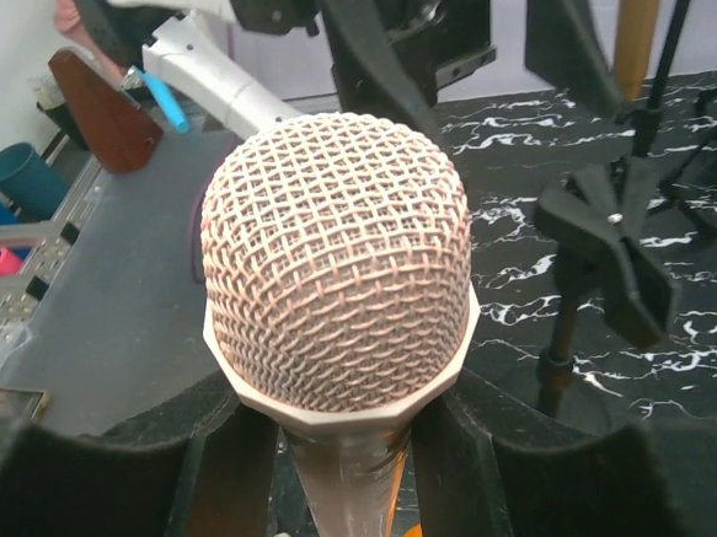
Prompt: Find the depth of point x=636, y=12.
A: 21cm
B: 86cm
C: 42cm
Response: C: 42cm

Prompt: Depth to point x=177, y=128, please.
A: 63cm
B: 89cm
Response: B: 89cm

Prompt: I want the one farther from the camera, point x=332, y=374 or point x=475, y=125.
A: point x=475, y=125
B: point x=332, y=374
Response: A: point x=475, y=125

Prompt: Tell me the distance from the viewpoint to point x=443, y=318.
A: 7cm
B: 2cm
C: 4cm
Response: A: 7cm

